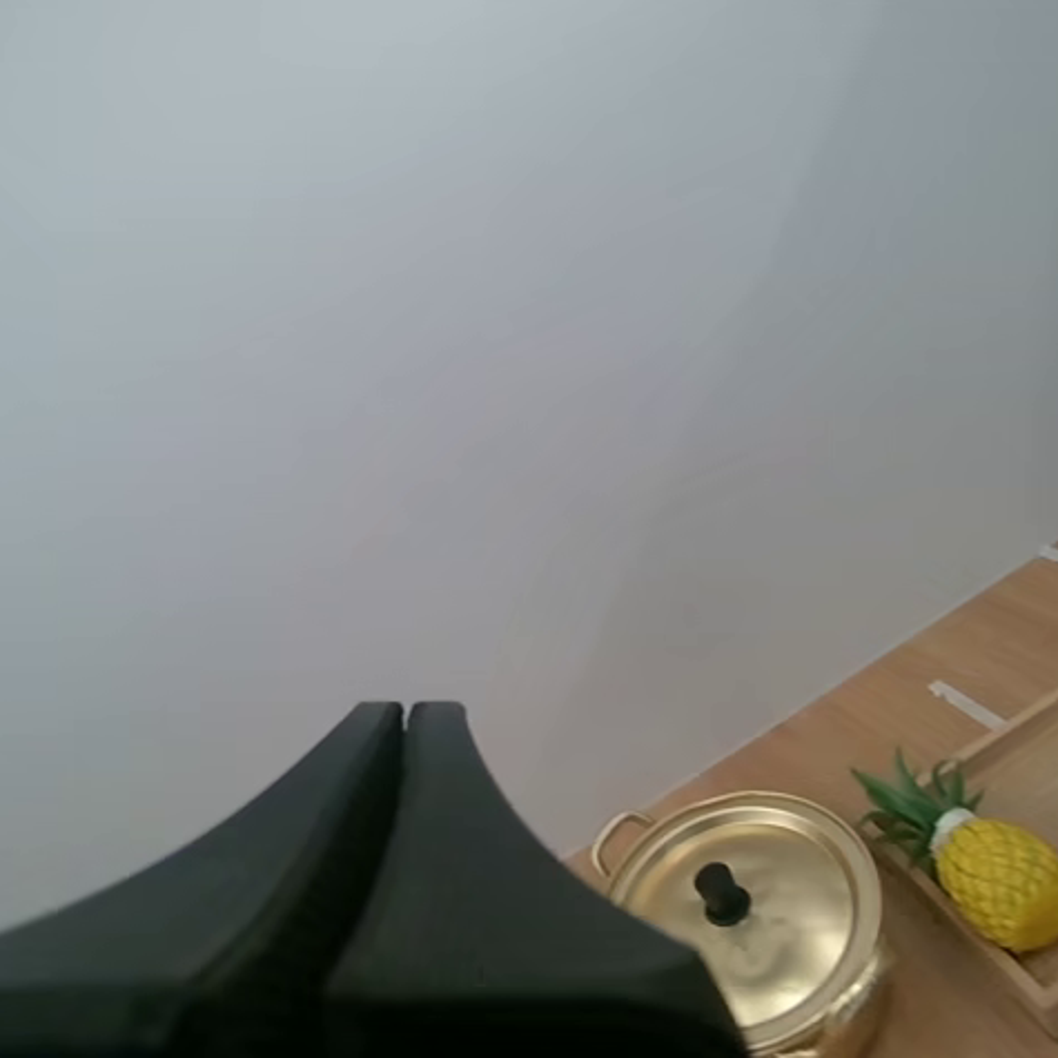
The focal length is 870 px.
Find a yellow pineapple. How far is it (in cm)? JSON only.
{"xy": [1007, 880], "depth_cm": 44.2}
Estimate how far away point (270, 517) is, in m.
0.576
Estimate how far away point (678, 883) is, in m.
0.536
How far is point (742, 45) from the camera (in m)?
0.559
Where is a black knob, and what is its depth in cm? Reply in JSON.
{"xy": [725, 900], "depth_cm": 48.3}
